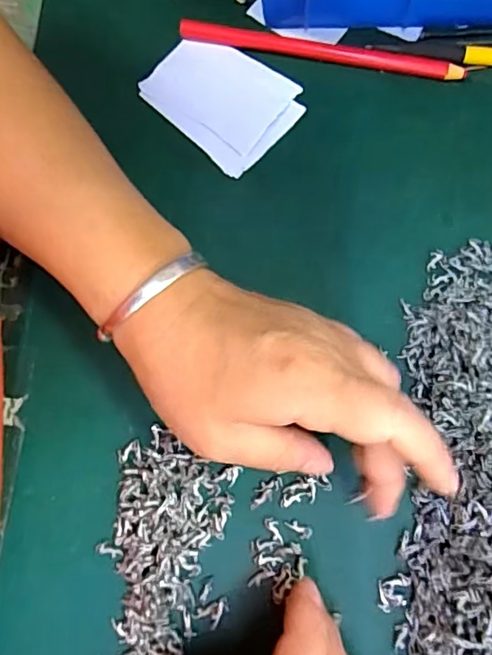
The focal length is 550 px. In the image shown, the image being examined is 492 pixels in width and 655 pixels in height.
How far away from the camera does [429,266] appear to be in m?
0.27

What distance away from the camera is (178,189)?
0.954 feet

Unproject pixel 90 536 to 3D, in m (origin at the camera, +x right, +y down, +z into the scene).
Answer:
(-0.070, 0.093, 0.256)

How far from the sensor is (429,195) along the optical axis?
281 mm

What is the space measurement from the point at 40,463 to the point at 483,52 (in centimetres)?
31.2

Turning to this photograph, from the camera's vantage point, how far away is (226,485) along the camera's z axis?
0.840 ft

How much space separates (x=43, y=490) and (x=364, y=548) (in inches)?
5.86

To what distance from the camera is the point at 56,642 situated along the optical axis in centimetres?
24.8

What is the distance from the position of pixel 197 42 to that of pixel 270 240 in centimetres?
12.5

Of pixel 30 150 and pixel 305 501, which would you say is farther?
pixel 305 501

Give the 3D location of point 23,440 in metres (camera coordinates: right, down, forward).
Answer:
(-0.105, 0.053, 0.266)

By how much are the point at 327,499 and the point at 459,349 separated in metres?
0.09

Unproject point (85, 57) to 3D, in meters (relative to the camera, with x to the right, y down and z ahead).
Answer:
(-0.091, -0.152, 0.302)

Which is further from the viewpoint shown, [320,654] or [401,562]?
[401,562]

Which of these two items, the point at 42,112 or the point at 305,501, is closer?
the point at 42,112

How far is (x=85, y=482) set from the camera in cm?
26.1

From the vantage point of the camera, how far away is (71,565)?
0.25m

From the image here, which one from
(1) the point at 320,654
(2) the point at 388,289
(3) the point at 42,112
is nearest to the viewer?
(1) the point at 320,654

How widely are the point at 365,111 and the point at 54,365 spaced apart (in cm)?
20.8

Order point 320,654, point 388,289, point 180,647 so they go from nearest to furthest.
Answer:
point 320,654, point 180,647, point 388,289

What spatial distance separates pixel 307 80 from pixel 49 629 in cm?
29.5

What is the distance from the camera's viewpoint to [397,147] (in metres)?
0.29

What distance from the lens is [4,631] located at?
0.820 feet
